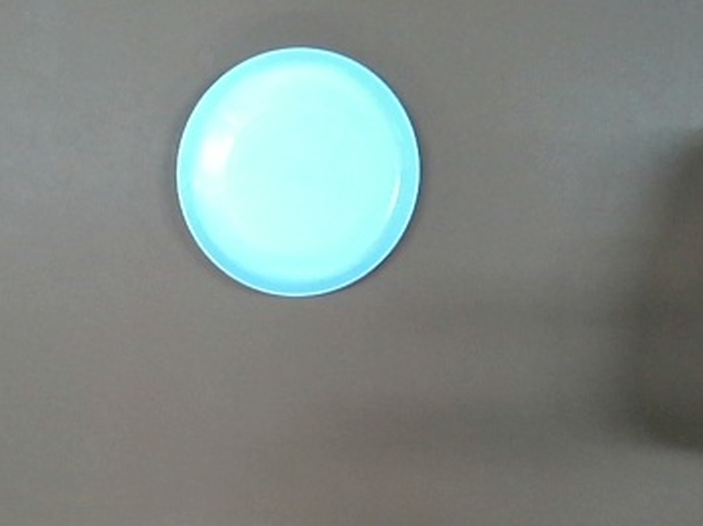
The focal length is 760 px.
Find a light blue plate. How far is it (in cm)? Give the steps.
Location: (299, 152)
Opposite edges: (298, 50), (298, 295)
Apparent size = 295 - 50 = 245 px
Real size ~ 18.5 cm
Depth = focal length * real size / apparent size = 760 * 18.5 / 245 = 57.4 cm
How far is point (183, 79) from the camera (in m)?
0.588
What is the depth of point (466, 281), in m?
0.609
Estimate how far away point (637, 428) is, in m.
0.626
